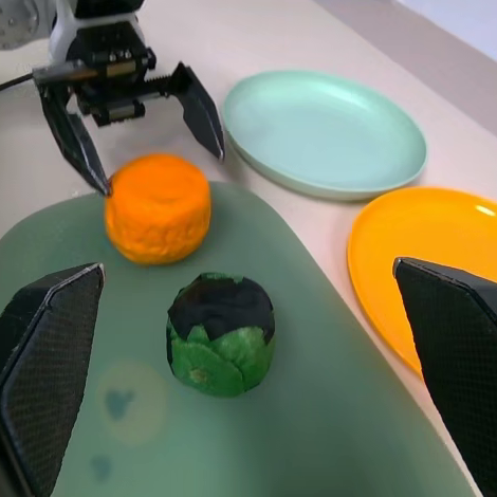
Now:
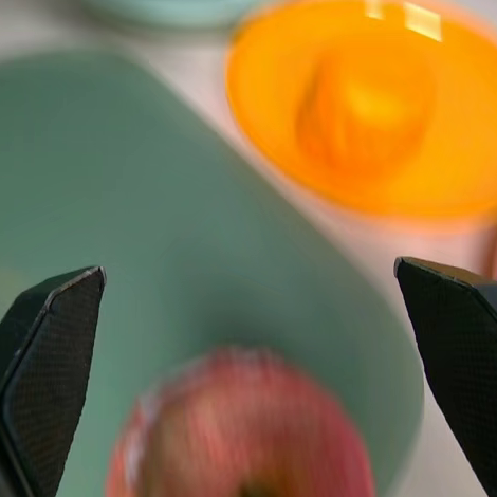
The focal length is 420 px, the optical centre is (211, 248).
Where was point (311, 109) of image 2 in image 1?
hidden
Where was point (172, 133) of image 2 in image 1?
[294, 281]
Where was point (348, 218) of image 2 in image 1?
hidden
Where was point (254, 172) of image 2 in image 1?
[359, 332]
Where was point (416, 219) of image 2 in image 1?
out of view
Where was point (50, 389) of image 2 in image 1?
on the gripper
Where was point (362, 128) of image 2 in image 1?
hidden
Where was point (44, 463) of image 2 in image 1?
on the gripper
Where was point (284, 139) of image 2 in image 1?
[389, 307]
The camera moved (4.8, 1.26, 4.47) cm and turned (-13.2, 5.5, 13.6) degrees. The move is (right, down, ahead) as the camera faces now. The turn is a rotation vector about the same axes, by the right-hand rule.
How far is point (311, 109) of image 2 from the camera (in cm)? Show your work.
Match in image 1: hidden, so can't triangulate
Depth ≈ 22.2 cm
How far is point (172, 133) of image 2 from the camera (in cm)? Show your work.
Match in image 1: (294, 281)
Lens distortion: small
With the camera's turn undone = (294, 281) rotated by (13.2, -5.5, -13.6) degrees = (248, 169)
Parallax in x = 248 - 172 = 76 px
Pixels from centre = 248 - 211 = 37 px
Depth = (focal length · move right - pixels from centre · move ahead) / parallax = (420 · 4.8 - 37 · 4.47) / 76 = (2016 - 165.39) / 76 = 1850.61 / 76 = 24.4 cm
